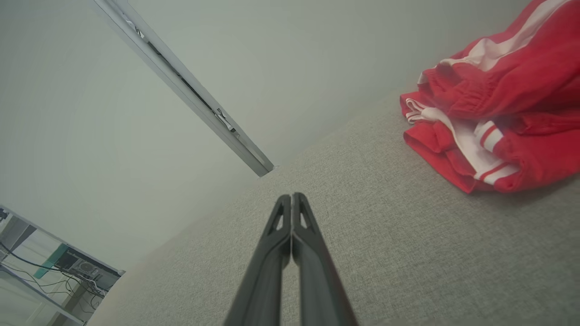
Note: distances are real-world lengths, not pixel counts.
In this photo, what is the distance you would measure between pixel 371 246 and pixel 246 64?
58.1 cm

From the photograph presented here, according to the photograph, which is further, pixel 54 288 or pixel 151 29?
pixel 54 288

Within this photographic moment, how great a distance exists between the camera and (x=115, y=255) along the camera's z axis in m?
1.054

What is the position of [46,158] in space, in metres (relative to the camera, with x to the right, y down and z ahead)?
(-0.852, -0.082, 0.748)

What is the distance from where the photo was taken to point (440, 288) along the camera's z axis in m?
0.146

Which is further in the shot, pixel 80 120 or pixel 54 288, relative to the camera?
pixel 54 288

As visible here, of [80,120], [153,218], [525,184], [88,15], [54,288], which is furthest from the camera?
[54,288]

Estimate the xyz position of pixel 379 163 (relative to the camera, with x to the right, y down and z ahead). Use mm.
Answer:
(105, -22, 264)

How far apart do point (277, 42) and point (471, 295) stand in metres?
0.627

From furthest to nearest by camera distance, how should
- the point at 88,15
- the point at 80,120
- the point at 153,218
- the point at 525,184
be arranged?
the point at 153,218
the point at 80,120
the point at 88,15
the point at 525,184

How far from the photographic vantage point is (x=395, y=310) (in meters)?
0.153

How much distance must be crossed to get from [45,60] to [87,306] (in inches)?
68.44

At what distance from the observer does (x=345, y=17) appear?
0.533 m

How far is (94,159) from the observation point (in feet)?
2.473

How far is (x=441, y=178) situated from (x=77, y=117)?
0.940m

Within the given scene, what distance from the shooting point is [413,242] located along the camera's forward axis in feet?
0.579

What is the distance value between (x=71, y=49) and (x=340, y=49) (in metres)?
0.708

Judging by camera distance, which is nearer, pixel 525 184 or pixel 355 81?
pixel 525 184

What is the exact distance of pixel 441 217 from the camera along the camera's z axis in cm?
17.6

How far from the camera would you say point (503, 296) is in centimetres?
12.4

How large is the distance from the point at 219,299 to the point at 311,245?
0.798ft

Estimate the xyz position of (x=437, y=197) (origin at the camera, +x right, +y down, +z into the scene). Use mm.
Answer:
(126, 13, 189)

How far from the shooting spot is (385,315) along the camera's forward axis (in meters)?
0.154
